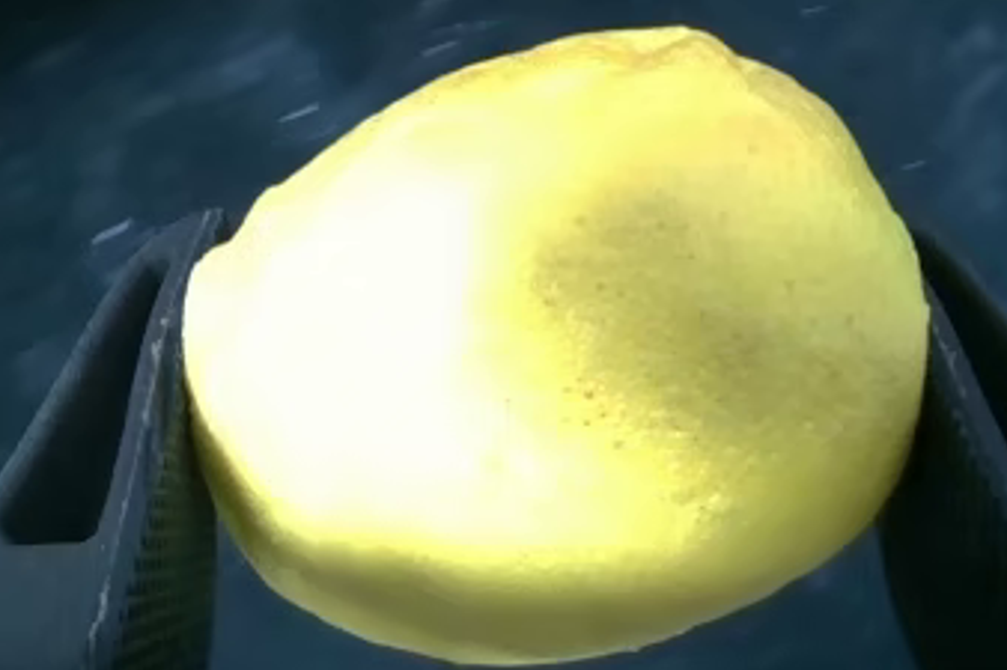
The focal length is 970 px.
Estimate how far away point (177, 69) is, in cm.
19.0
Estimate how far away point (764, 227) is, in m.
0.081
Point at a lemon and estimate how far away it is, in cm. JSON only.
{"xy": [558, 317], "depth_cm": 7.6}
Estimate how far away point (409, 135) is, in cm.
8.4
